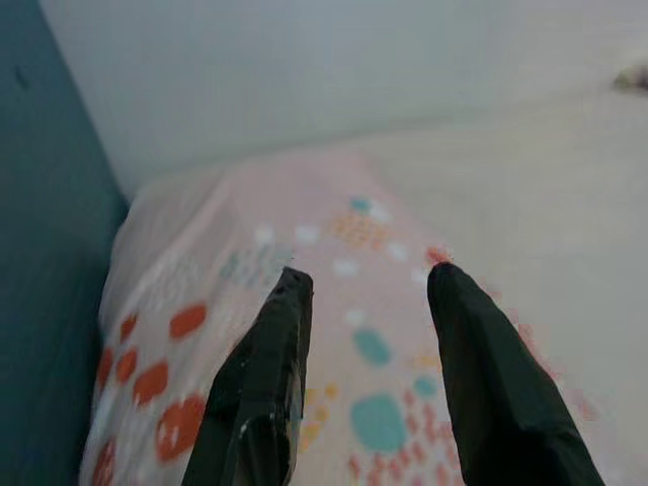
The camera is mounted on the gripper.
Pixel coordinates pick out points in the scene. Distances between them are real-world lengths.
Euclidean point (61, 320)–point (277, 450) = 431 millimetres
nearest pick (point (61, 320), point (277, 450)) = Point (277, 450)
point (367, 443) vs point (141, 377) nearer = Point (367, 443)
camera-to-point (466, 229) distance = 597 millimetres
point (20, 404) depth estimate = 313 millimetres
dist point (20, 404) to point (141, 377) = 135 millimetres
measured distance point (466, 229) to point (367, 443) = 455 millimetres
